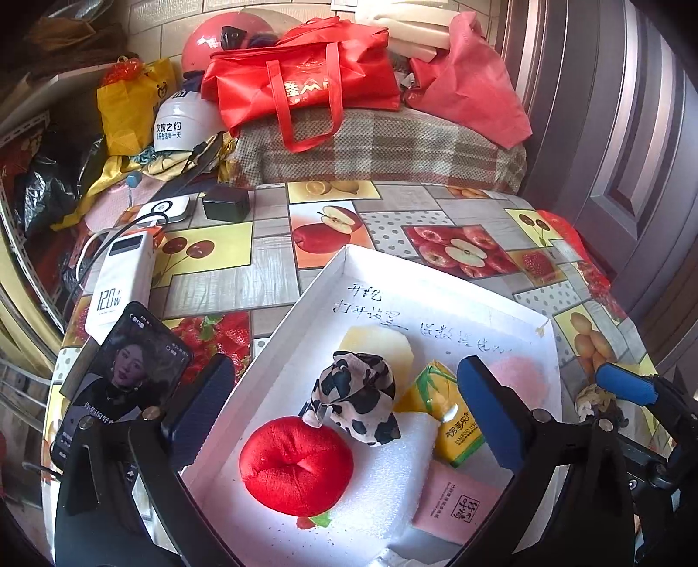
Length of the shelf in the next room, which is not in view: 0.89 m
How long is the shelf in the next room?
The shelf in the next room is 0.89 m long.

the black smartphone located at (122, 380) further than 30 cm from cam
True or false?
False.

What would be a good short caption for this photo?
Two dark gripper arms reach toward a white tray of small soft items on a table with a fruit-print cover.

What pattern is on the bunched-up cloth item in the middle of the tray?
It has irregular black patches on white, like a cow print.

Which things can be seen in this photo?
There is a white tray holding a red plush item, a black-and-white cloth item, a yellow packet and pale foam-like pieces, along with a phone, a white device with a cable, red bags, a yellow bag and a white cap.

